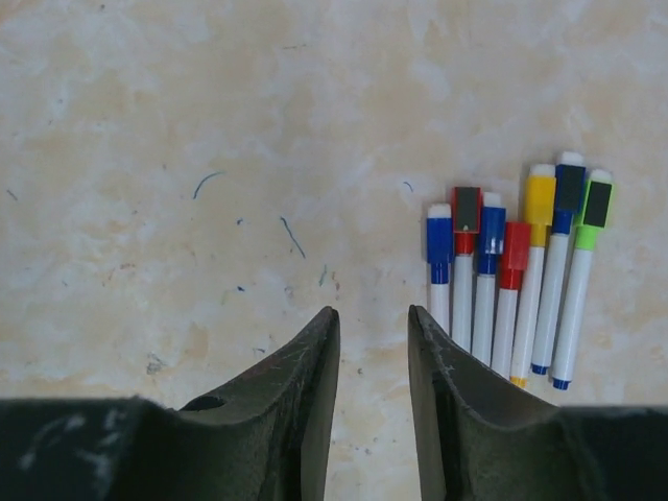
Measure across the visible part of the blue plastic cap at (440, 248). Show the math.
True size ≈ 3.3 cm
Edges: (440, 217), (440, 283)
Size in the image = 283 - 217 = 66 px
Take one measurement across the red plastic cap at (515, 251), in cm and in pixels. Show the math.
True size ≈ 3.3 cm
Edges: (510, 288), (519, 223)
Size in the image = √((519 - 510)² + (288 - 223)²) = 66 px
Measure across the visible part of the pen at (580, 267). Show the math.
True size ≈ 11.2 cm
Edges: (555, 387), (601, 170)
Size in the image = √((601 - 555)² + (387 - 170)²) = 222 px
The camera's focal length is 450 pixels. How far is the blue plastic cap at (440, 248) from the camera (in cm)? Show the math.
Distance from the camera = focal length · true size / size in the image = 450 · 3.3 / 66 = 22.5 cm
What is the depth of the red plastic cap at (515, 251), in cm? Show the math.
Distance from the camera = focal length · true size / size in the image = 450 · 3.3 / 66 = 22.5 cm
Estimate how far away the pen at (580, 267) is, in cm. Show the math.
Distance from the camera = focal length · true size / size in the image = 450 · 11.2 / 222 = 22.7 cm
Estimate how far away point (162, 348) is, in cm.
23.9
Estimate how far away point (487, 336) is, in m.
0.23
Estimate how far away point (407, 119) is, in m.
0.24
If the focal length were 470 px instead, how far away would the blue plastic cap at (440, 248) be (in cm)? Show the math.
Distance from the camera = focal length · true size / size in the image = 470 · 3.3 / 66 = 23.5 cm
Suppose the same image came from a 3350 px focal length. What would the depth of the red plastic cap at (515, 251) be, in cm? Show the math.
Distance from the camera = focal length · true size / size in the image = 3350 · 3.3 / 66 = 167.5 cm
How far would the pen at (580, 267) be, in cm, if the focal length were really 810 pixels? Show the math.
Distance from the camera = focal length · true size / size in the image = 810 · 11.2 / 222 = 40.9 cm
